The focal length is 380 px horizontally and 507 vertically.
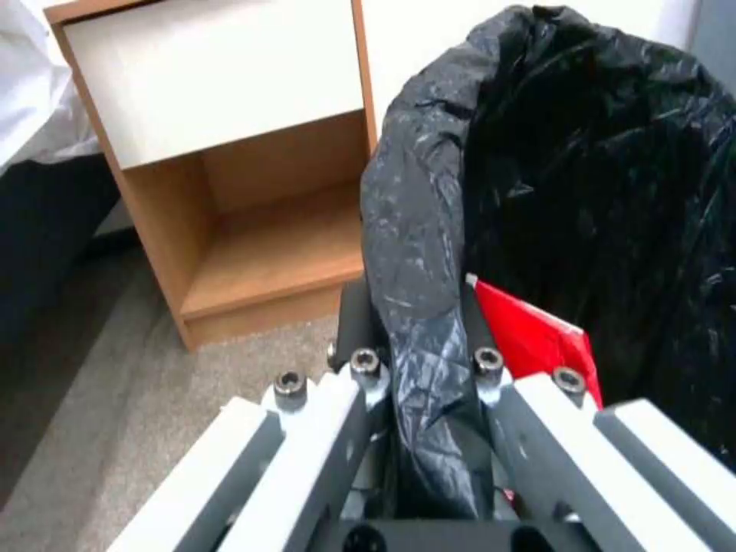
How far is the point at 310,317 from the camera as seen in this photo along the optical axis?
2.306 feet

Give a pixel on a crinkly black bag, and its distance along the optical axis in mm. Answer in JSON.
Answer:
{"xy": [583, 154], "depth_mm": 188}

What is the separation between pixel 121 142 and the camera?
1.730 ft

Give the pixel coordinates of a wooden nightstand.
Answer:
[229, 154]

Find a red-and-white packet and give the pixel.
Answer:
(537, 337)

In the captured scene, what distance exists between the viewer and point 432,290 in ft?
0.312

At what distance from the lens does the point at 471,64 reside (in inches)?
5.45

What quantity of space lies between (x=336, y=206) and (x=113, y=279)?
1.880ft

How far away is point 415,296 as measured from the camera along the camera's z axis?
0.095 metres

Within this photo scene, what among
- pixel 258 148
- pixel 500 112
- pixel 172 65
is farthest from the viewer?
pixel 258 148

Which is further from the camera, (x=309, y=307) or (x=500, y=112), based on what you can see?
(x=309, y=307)

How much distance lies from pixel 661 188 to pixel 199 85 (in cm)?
51.9

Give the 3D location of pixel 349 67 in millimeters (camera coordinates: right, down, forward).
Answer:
(-25, -215, 515)

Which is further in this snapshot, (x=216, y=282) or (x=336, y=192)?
(x=336, y=192)

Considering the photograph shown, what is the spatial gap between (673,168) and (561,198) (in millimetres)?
50

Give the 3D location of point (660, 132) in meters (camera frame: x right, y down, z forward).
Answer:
(0.139, -0.051, 0.175)

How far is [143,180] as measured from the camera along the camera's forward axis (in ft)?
1.931

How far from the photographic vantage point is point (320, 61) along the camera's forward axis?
1.663 ft

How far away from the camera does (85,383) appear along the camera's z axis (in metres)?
0.679

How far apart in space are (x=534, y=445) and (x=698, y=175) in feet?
0.571
